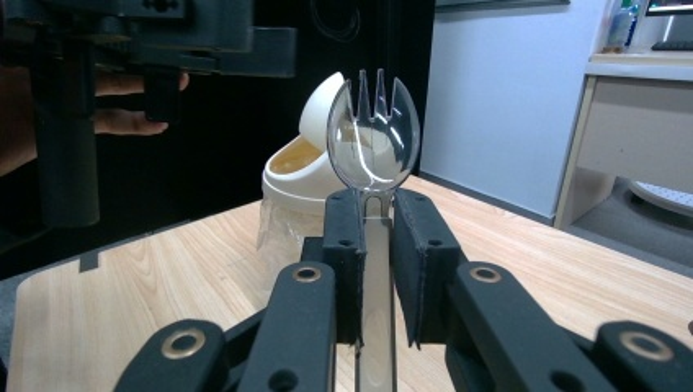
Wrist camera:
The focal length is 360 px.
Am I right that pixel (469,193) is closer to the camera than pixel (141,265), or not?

no

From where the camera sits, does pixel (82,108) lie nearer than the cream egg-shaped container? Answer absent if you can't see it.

yes

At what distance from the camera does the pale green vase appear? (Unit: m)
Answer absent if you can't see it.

absent

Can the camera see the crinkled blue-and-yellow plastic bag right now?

no

